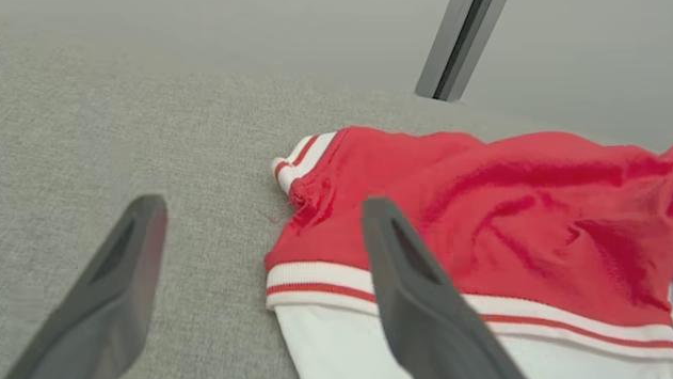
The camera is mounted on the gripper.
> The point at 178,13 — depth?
66.8 cm
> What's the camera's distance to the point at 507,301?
22.7 cm
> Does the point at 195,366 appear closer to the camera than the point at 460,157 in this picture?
yep
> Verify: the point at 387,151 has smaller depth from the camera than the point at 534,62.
yep
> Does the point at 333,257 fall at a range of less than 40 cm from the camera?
yep
